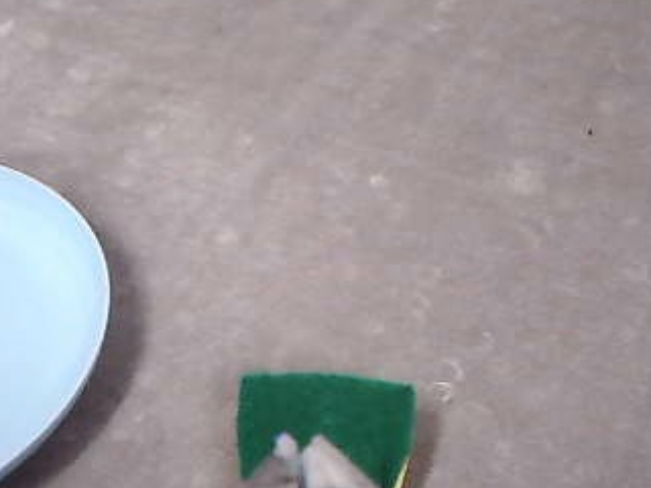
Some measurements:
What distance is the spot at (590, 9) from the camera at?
Roughly 59.2cm.
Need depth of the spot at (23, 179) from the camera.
43.6cm, roughly.
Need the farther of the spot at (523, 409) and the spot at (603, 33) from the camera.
The spot at (603, 33).
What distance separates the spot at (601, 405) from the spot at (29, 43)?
38.6cm or so.
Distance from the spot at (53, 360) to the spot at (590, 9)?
It comes to 40.1cm.
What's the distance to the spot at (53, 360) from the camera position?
Approximately 38.4cm.
